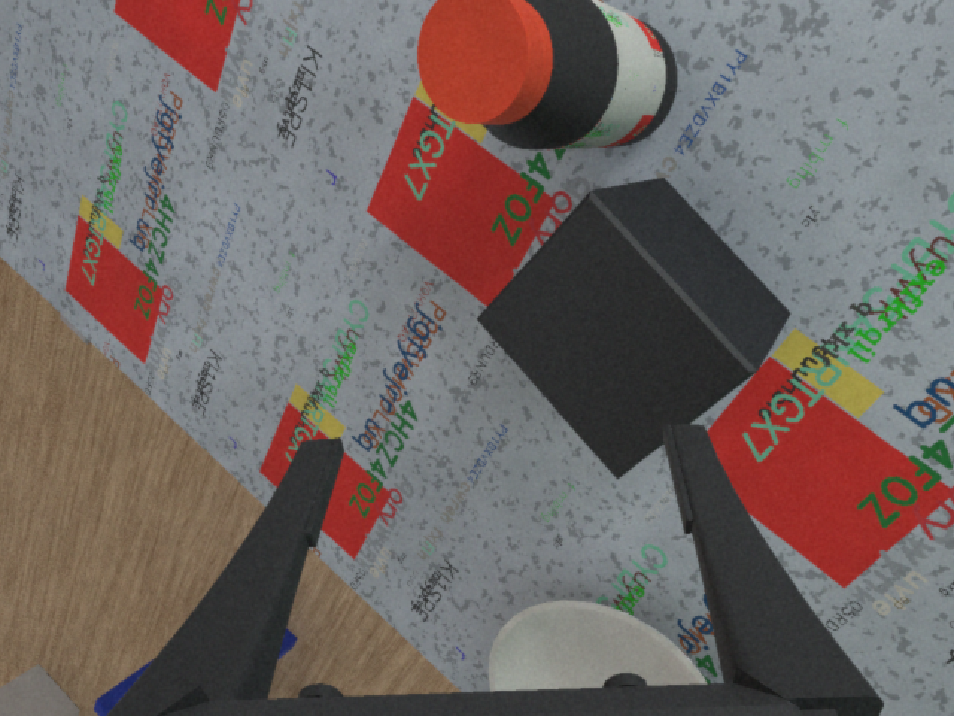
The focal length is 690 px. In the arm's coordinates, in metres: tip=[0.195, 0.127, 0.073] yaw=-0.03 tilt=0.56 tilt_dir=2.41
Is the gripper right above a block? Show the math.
Block: pixel (634, 319)
Where the gripper would land: (614, 351)
Offset right in the image ≈ 0.006 m
Offset up in the image ≈ 0.010 m
Image right, in the arm's axes = (cos(yaw), sin(yaw)) = (cos(-0.03), sin(-0.03)) = (1.000, -0.030)
Image up, in the arm's axes = (-sin(yaw), cos(yaw)) = (0.030, 1.000)
Move = offset right × image right + offset up × image up = 0.006 × (1.000, -0.030) + 0.010 × (0.030, 1.000) = (0.006, 0.010) m
Goal = tip + move = (0.195, 0.127) + (0.006, 0.010) = (0.201, 0.137) m
Length of the move = √(0.006² + 0.010²) = 0.012 m
Lined up (within 0.02 m)? 0.012 < 0.02, so yes
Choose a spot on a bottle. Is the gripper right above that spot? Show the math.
Bottle: pixel (547, 72)
Where the gripper would land: (614, 351)
Offset right in the image ≈ -0.009 m
Offset up in the image ≈ 0.074 m
Image right, in the arm's axes = (cos(yaw), sin(yaw)) = (cos(-0.03), sin(-0.03)) = (1.000, -0.030)
Image up, in the arm's axes = (-sin(yaw), cos(yaw)) = (0.030, 1.000)
Move = offset right × image right + offset up × image up = -0.009 × (1.000, -0.030) + 0.074 × (0.030, 1.000) = (-0.007, 0.074) m
Goal = tip + move = (0.195, 0.127) + (-0.007, 0.074) = (0.188, 0.201) m
Length of the move = √((-0.007)² + 0.074²) = 0.074 m
Lined up (within 0.02 m)? 0.074 ≥ 0.02, so no
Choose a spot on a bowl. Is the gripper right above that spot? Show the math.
Bowl: pixel (583, 649)
Where the gripper would land: (614, 351)
Offset right in the image ≈ -0.043 m
Offset up in the image ≈ -0.167 m
Image right, in the arm's axes = (cos(yaw), sin(yaw)) = (cos(-0.03), sin(-0.03)) = (1.000, -0.030)
Image up, in the arm's axes = (-sin(yaw), cos(yaw)) = (0.030, 1.000)
Move = offset right × image right + offset up × image up = -0.043 × (1.000, -0.030) + (-0.167) × (0.030, 1.000) = (-0.048, -0.166) m
Goal = tip + move = (0.195, 0.127) + (-0.048, -0.166) = (0.147, -0.039) m
Length of the move = √((-0.048)² + (-0.166)²) = 0.173 m
Lined up (within 0.02 m)? 0.173 ≥ 0.02, so no
